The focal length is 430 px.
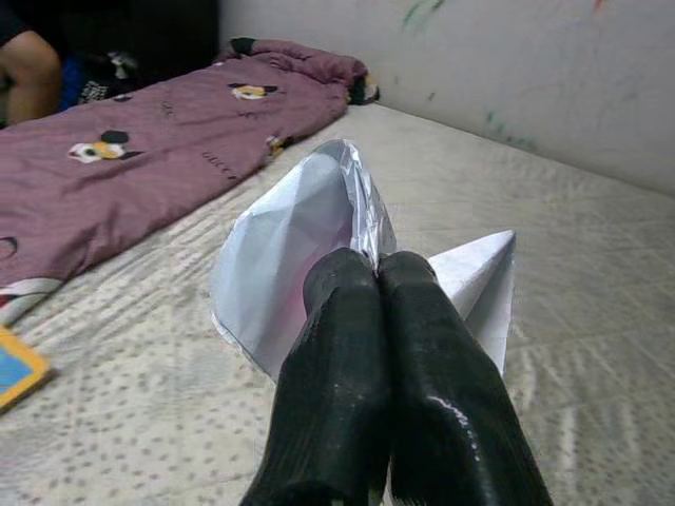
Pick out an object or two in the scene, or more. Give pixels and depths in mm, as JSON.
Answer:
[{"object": "wrapper", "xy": [281, 248], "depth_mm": 110}]

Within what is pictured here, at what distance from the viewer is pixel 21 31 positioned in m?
1.029

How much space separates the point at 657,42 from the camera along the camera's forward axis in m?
0.969

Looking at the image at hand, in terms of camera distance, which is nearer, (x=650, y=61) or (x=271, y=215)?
(x=271, y=215)

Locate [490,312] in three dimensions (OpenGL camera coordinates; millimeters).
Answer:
(44, -18, -123)

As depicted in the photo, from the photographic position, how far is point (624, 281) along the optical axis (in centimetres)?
76.9

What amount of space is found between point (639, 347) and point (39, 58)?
1.398m

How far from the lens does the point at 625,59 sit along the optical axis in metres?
1.009

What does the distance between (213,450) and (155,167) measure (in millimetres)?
552

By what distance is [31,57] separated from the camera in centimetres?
103.7

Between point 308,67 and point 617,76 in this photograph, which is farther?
point 308,67

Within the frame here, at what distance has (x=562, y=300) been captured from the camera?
0.699 meters

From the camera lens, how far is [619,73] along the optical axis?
3.370 feet

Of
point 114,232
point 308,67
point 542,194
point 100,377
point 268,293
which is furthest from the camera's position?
point 308,67

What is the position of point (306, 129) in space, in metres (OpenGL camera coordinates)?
(-0.077, 0.297, -1.040)

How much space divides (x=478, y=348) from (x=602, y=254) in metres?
0.905

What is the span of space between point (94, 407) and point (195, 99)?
0.826m

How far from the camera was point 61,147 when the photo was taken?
2.685 feet
